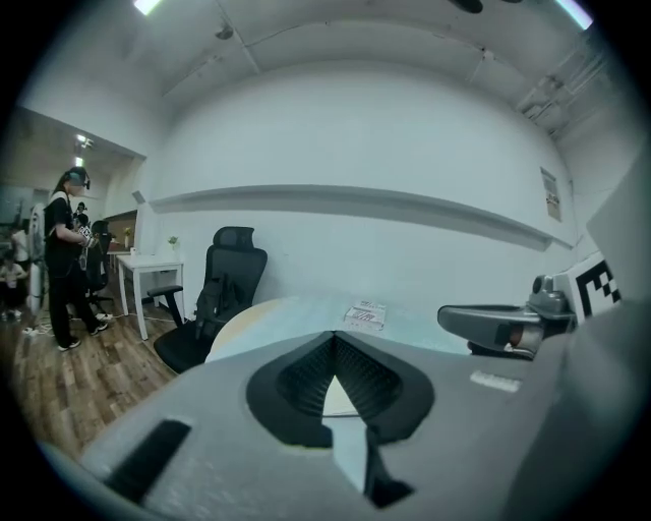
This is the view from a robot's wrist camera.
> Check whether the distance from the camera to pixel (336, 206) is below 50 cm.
No.
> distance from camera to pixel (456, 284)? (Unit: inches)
Pixel (456, 284) is at a depth of 37.6 in.
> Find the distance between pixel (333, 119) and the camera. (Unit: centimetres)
The camera is separated from pixel (333, 119) by 91.1 cm.
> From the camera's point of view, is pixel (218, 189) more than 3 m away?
No.
